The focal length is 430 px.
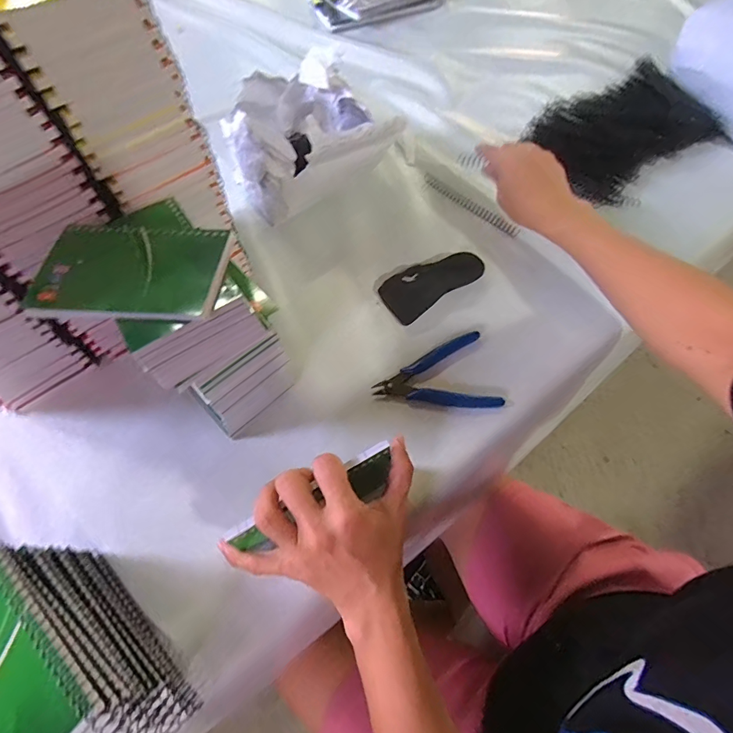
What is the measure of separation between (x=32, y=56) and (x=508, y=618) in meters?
0.62

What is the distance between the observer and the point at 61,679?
0.23m

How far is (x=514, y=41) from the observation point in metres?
0.71

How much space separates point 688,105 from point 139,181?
666 mm

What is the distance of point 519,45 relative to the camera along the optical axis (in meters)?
0.71

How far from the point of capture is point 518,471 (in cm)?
119.1

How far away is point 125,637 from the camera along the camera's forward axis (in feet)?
0.96

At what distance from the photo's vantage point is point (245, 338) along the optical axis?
12.40 inches

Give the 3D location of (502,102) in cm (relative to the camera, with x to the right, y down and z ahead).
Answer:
(20.6, -40.2, 64.8)

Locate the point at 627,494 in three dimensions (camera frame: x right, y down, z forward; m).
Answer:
(0.677, 0.331, 1.104)

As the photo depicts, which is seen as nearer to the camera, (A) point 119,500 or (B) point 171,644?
(B) point 171,644

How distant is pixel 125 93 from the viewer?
306mm

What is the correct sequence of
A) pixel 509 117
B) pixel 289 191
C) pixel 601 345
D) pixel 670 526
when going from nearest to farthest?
pixel 601 345 → pixel 289 191 → pixel 509 117 → pixel 670 526

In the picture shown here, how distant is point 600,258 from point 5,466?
58.5 centimetres

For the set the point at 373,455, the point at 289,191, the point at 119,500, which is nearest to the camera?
the point at 373,455

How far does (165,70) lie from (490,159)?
32.0 centimetres

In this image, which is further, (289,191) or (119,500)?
(289,191)

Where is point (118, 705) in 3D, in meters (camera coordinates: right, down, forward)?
(-0.135, 0.185, 0.233)

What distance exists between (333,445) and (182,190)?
10.66 inches

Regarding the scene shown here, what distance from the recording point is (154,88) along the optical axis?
31.5cm

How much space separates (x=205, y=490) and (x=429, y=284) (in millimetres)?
312

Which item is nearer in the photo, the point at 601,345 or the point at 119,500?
the point at 119,500

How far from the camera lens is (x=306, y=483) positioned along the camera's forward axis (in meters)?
0.30
